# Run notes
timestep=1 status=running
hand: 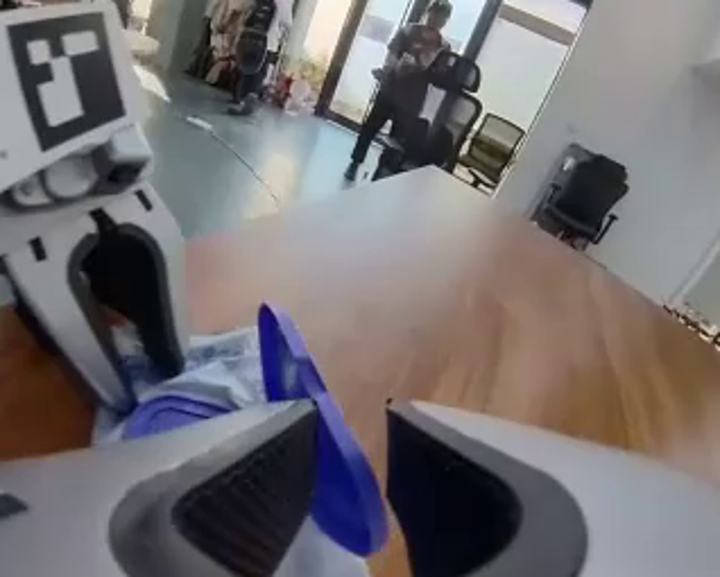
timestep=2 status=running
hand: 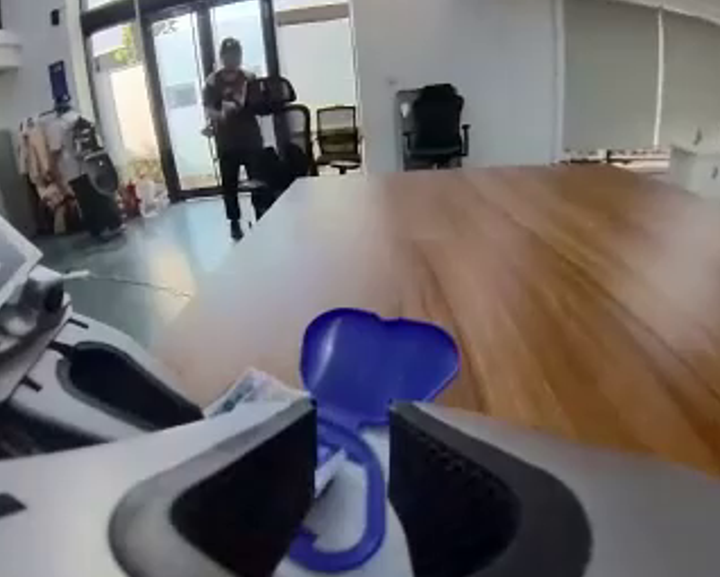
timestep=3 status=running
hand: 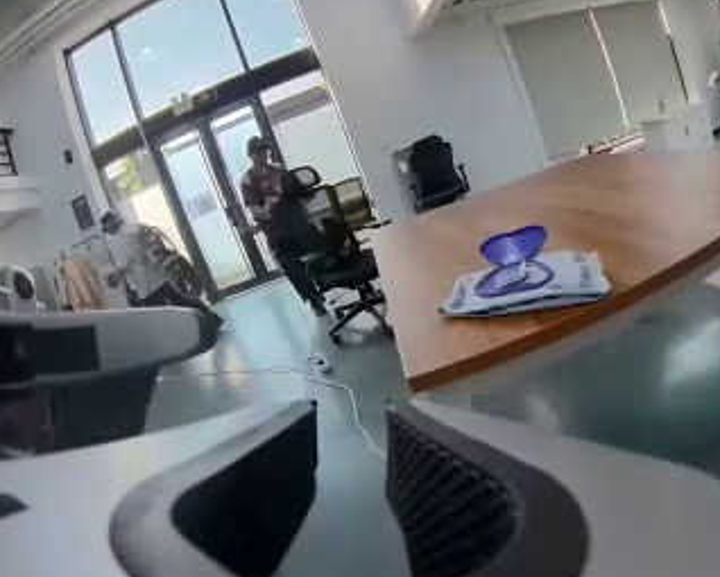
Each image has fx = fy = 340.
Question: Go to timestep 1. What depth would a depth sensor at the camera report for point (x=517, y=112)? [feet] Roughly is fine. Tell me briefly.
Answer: Point (x=517, y=112) is at a depth of 11 ft.

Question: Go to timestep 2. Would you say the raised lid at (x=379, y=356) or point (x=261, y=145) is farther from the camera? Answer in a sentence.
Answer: Comparing the raised lid at (x=379, y=356) with point (x=261, y=145), the object at greater depth is point (x=261, y=145).

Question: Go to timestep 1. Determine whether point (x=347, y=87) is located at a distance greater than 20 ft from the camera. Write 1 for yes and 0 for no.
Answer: 0

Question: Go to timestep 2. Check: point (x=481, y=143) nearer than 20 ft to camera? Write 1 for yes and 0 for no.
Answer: 1

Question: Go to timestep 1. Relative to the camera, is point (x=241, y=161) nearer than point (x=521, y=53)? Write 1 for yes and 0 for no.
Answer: 1

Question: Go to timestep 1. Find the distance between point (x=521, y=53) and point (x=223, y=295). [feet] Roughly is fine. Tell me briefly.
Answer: The distance of point (x=521, y=53) from point (x=223, y=295) is about 14 ft.

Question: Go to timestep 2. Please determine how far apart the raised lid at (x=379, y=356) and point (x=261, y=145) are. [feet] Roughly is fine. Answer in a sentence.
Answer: From the raised lid at (x=379, y=356) to point (x=261, y=145) it is 6 ft.

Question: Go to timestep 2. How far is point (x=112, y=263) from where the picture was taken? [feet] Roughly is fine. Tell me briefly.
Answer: Point (x=112, y=263) has a depth from the camera of 9 ft.

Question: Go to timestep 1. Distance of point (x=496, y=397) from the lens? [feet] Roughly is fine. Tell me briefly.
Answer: The range from the camera to point (x=496, y=397) is 1 ft.

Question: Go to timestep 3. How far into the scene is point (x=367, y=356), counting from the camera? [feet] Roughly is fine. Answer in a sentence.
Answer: From where the picture was taken, point (x=367, y=356) is about 7 ft away.

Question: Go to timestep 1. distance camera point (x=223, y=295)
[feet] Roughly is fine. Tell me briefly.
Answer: The camera is separated from point (x=223, y=295) by 1 ft.

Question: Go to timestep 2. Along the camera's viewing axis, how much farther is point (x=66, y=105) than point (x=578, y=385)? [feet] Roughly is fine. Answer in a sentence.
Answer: Compared with point (x=578, y=385), point (x=66, y=105) is farther from the lens by 10 ft.

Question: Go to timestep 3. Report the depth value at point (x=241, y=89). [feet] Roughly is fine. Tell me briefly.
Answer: The distance between the lens and point (x=241, y=89) is 13 ft.

